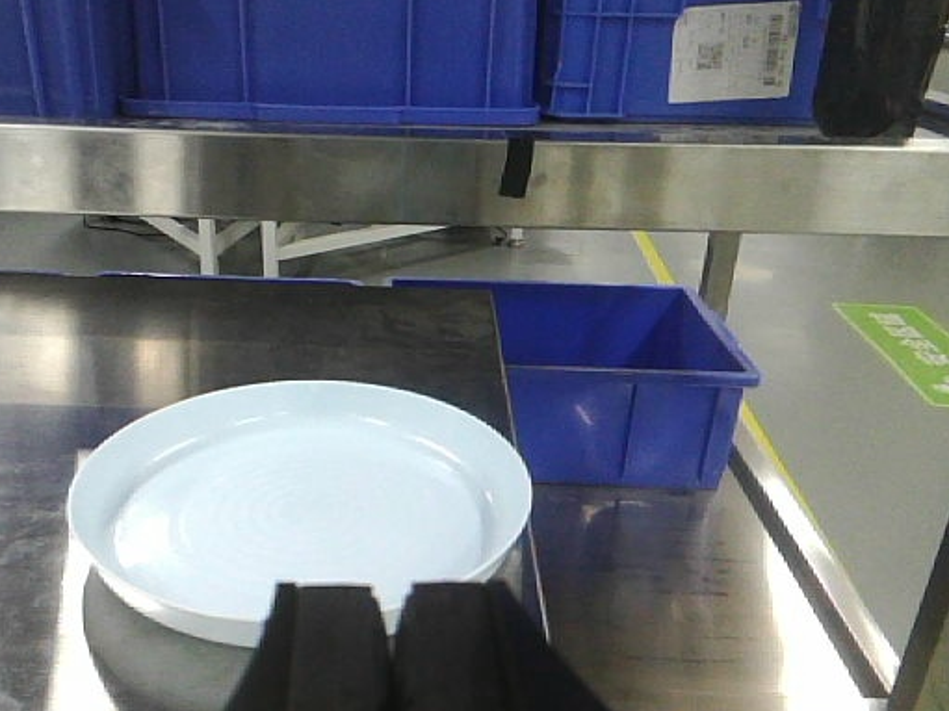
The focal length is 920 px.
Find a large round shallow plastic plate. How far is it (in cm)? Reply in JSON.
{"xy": [247, 489], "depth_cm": 39.8}
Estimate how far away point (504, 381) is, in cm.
50.9
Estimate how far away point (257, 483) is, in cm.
40.3
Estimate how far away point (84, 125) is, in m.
0.627
